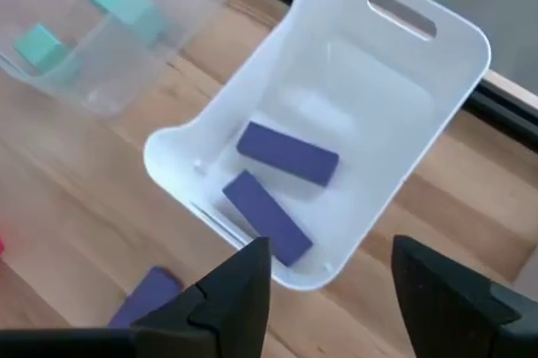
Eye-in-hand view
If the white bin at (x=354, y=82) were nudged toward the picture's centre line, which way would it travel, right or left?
left
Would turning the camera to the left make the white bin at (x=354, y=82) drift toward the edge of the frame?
yes
